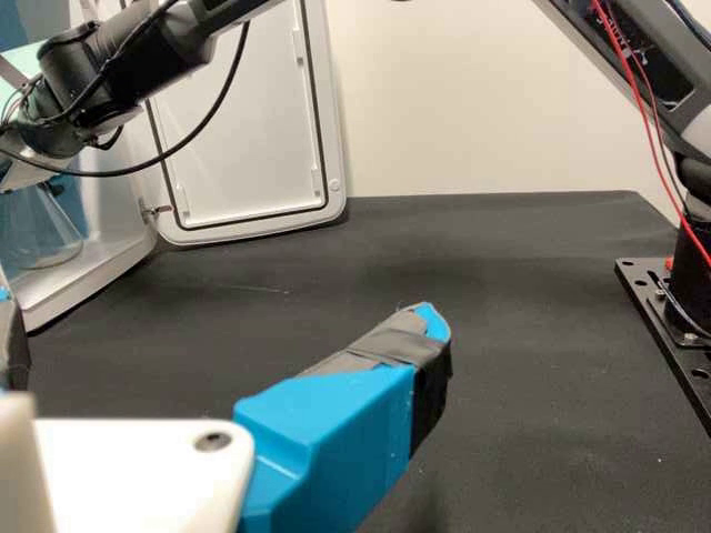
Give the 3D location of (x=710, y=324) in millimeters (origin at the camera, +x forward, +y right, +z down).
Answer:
(358, 254, 40)

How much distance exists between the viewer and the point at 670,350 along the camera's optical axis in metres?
0.368

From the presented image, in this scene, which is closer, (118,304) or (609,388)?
(609,388)

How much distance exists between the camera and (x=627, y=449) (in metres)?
0.297

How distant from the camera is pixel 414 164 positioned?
0.817m

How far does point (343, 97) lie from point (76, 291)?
19.02 inches

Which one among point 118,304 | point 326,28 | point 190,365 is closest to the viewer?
point 190,365

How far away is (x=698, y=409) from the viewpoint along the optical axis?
317mm

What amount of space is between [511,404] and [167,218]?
0.525 meters

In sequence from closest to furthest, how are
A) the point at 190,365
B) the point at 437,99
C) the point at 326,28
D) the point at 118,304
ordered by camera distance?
1. the point at 190,365
2. the point at 118,304
3. the point at 326,28
4. the point at 437,99

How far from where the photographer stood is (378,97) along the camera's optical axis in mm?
787

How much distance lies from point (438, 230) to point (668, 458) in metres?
0.422

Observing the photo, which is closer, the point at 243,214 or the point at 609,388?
the point at 609,388

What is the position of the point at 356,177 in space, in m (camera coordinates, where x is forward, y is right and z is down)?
(0.843, 0.005, -0.155)

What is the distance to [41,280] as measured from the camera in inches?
22.35

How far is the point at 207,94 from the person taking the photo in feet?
2.119

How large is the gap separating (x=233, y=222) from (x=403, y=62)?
355mm

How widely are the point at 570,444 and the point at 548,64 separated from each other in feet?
1.991

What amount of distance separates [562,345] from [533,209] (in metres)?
0.361

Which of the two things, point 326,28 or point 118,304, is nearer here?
point 118,304

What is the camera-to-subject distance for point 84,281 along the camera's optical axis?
560 mm

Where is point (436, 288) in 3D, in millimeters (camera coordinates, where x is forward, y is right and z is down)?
(514, 86, 21)

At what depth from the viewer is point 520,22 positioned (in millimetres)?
717
